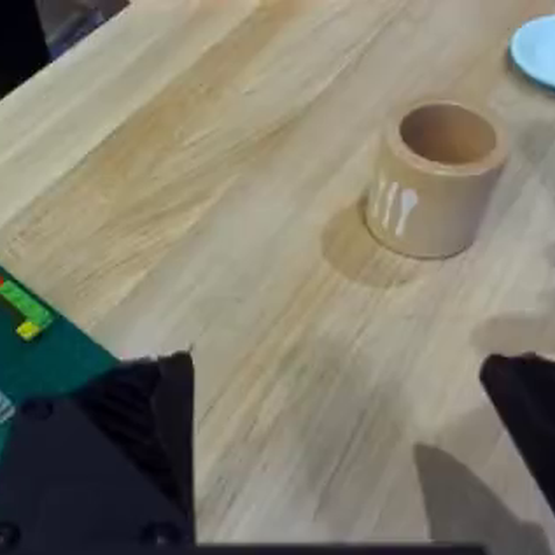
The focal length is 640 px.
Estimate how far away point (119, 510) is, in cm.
14.2
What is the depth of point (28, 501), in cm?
14.6
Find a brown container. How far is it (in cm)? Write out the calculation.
Location: (447, 133)
Opposite edges: (413, 257), (457, 103)
Span in pixels = √((457 − 413)² + (257 − 103)²) = 160 px
Actual span ≈ 7.6 cm
Depth = focal length × actual span / span in pixels = 640 × 7.6 / 160 = 30.4 cm
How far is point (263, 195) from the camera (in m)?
0.361
